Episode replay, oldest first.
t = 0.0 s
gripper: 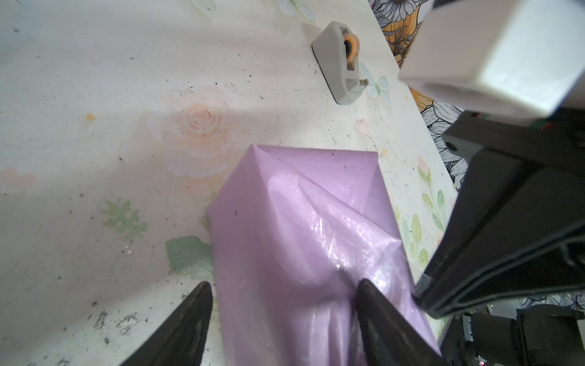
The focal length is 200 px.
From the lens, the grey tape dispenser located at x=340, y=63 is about 335mm away.
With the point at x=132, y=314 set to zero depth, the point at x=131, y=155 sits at 28mm.
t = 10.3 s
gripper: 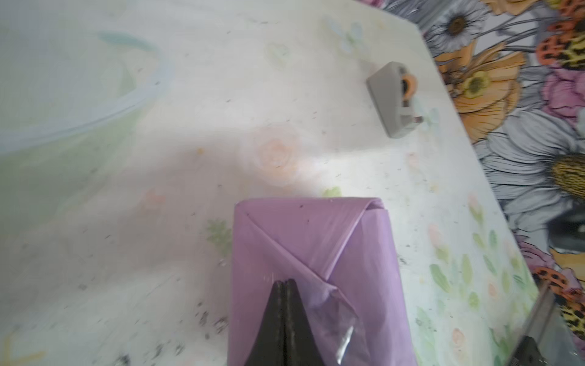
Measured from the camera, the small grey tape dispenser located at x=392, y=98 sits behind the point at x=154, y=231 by 181mm.
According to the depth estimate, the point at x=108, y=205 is 167mm from the camera.
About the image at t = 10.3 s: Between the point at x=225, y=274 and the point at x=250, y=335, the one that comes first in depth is the point at x=250, y=335.
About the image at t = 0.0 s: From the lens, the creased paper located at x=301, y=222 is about 90mm away.
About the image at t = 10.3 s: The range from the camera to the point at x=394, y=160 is 360mm.
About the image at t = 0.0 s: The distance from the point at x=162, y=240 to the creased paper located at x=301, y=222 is 138mm.
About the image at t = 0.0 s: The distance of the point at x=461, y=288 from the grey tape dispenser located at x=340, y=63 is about 324mm.
